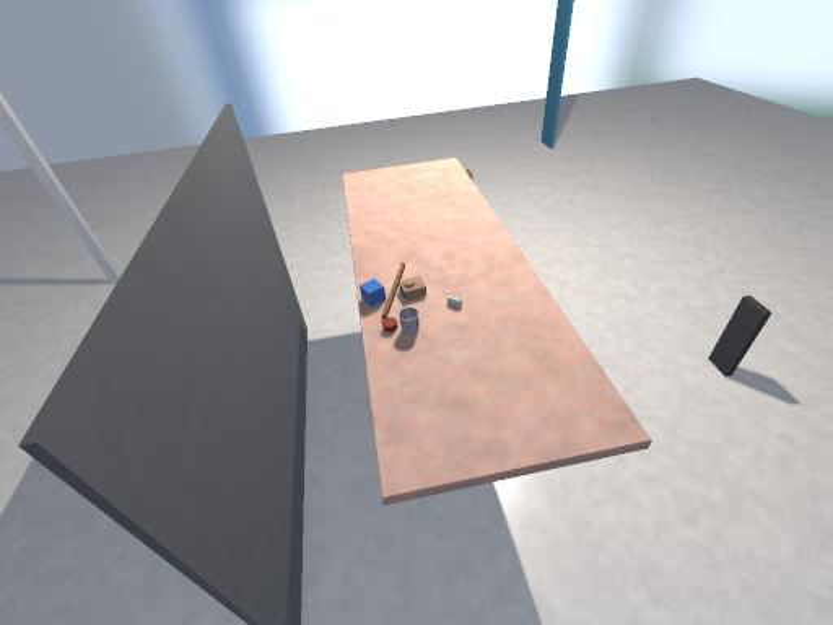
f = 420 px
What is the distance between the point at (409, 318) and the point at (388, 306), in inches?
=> 3.1
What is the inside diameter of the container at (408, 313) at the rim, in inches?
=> 1.8
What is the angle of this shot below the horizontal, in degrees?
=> 41
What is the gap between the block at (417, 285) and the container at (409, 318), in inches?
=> 3.6
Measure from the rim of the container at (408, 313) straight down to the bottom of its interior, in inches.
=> 1.9
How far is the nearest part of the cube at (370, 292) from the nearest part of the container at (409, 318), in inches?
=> 4.4
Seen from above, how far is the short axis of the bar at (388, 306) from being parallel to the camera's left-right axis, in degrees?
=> 15
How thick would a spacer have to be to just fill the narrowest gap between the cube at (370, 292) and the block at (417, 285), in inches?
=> 1.9
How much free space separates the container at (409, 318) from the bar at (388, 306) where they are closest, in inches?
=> 2.1
